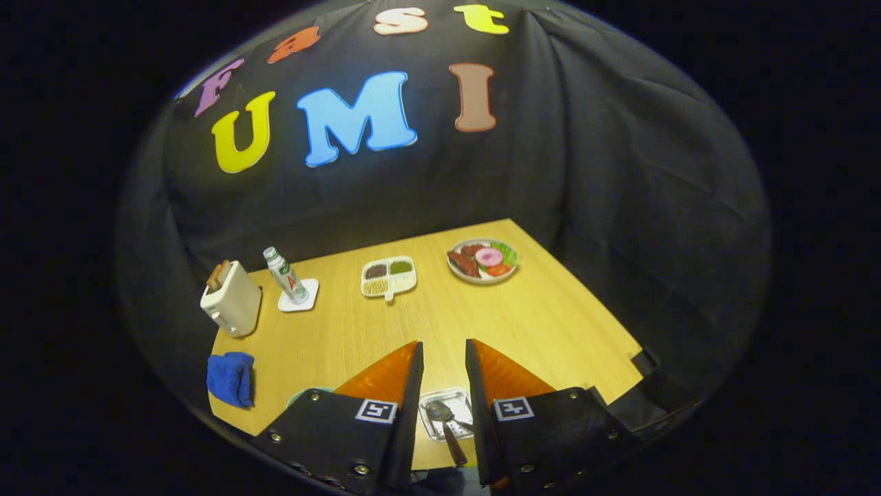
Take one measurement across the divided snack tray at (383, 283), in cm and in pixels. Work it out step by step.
Physical size ≈ 16.1 cm
Edges: (360, 284), (416, 274)
Size in the image = sqrt((416 - 360)^2 + (284 - 274)^2) = 57 px
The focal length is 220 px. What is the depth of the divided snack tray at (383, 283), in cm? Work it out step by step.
Distance from the camera = focal length * physical size / size in the image = 220 * 16.1 / 57 = 62.1 cm
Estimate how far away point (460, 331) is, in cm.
45.5
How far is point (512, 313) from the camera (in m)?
0.490
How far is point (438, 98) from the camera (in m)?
0.473
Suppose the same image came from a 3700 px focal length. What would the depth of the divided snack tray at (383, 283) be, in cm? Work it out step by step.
Distance from the camera = focal length * physical size / size in the image = 3700 * 16.1 / 57 = 1045.1 cm
